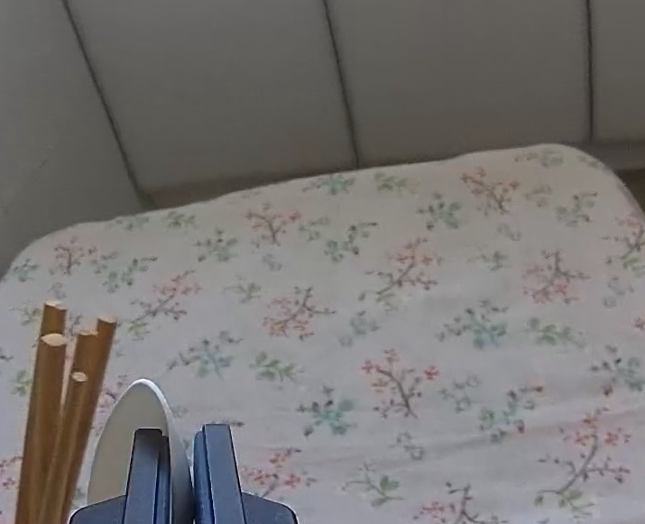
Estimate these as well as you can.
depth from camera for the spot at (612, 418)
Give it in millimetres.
384
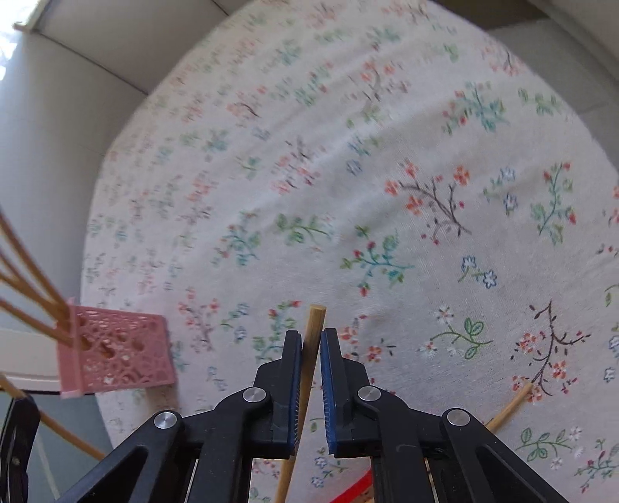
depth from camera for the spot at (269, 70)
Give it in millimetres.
256
